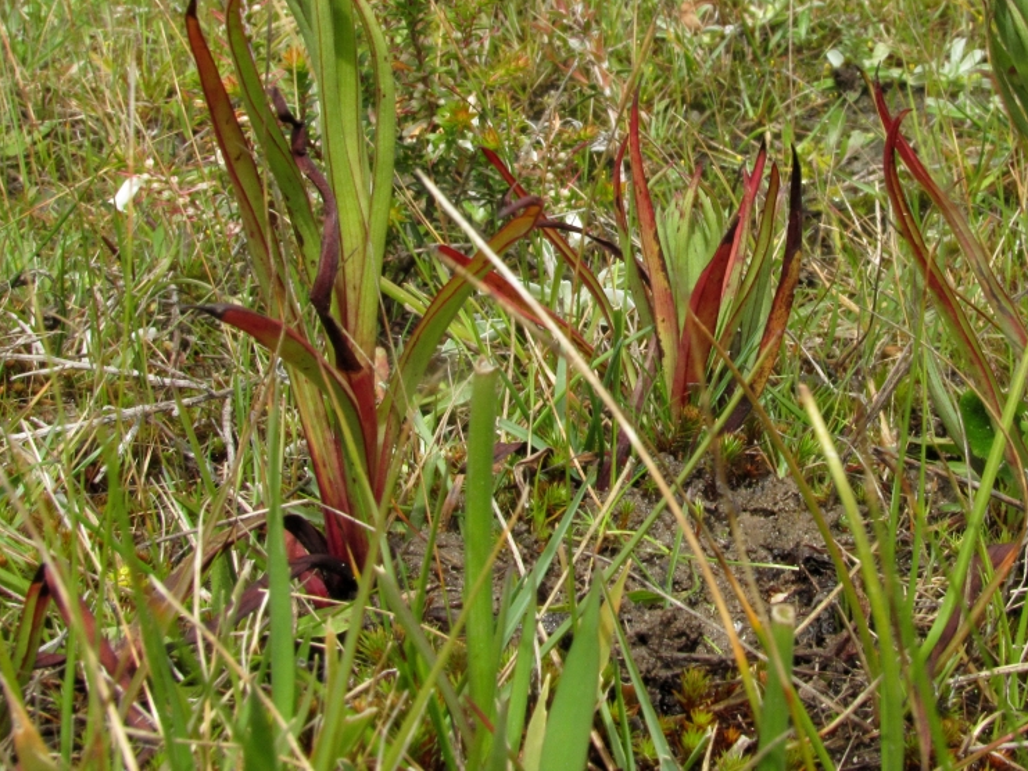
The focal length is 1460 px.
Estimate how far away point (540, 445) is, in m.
0.484
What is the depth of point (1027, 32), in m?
0.384
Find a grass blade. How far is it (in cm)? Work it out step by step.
Position in the image: (482, 551)
Edge pixels: (479, 761), (482, 364)
Apparent span = sqrt((482 - 479)^2 + (761 - 364)^2) = 397 px
True span ≈ 9.2 cm
Distance from the camera = focal length * true span / apparent span = 1460 * 9.2 / 397 = 33.8 cm
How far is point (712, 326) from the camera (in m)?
0.494
